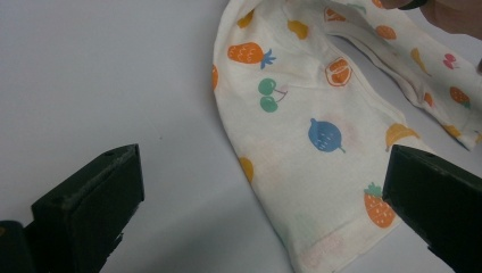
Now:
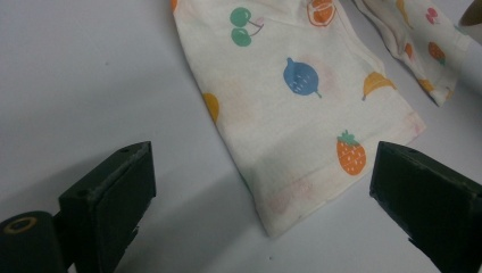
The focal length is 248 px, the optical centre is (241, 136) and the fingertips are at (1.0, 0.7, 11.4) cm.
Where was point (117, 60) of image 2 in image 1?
[169, 134]
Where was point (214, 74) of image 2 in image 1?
[247, 140]
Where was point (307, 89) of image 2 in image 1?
[331, 145]
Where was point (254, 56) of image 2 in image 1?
[281, 120]
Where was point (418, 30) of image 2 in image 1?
[437, 76]
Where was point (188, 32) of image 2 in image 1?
[225, 106]
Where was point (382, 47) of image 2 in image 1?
[402, 98]
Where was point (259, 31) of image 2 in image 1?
[284, 97]
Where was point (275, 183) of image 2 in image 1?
[307, 238]
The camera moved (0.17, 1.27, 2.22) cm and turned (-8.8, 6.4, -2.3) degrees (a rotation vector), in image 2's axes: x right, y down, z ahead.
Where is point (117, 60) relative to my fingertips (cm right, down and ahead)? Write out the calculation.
Same point in image 1: (169, 134)
Lens distortion: small
Without the rotation = (169, 134) rotated by (8.8, -6.4, 2.3) degrees = (137, 91)
Shift in y = 91 - 60 = 31 px
Pixels from centre = 91 - 136 = -45 px
Depth = (focal length * move down - pixels from centre * move ahead) / shift = (248 * 1.27 - (-45) * 2.22) / 31 = (314.96 - (-99.9)) / 31 = 414.86 / 31 = 13.4 cm
Right of the camera = (x - centre x) * depth / focal length = (117 - 241) * 13.4 / 248 = -6.7 cm
Down from the camera = (y - centre y) * depth / focal length = (60 - 136) * 13.4 / 248 = -4.1 cm
Offset = (right, down, depth) - fingertips = (-6.7, -4.1, 13.4) - (1.0, 0.7, 11.4) = (-7.7, -4.8, 2.0) cm
Would closing now pinch that exact spot? no
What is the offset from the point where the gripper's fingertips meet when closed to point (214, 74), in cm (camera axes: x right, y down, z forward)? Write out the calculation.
Same point in image 1: (247, 140)
Lens distortion: small
Without the rotation = (247, 140) rotated by (8.8, -6.4, 2.3) degrees = (220, 101)
Shift in y = 101 - 74 = 27 px
Pixels from centre = 101 - 136 = -35 px
Depth = (focal length * move down - pixels from centre * move ahead) / shift = (248 * 1.27 - (-35) * 2.22) / 27 = (314.96 - (-77.7)) / 27 = 392.66 / 27 = 14.5 cm
Right of the camera = (x - centre x) * depth / focal length = (214 - 241) * 14.5 / 248 = -1.6 cm
Down from the camera = (y - centre y) * depth / focal length = (74 - 136) * 14.5 / 248 = -3.6 cm
Offset = (right, down, depth) - fingertips = (-1.6, -3.6, 14.5) - (1.0, 0.7, 11.4) = (-2.6, -4.3, 3.1) cm
Would closing now pinch that exact spot? no
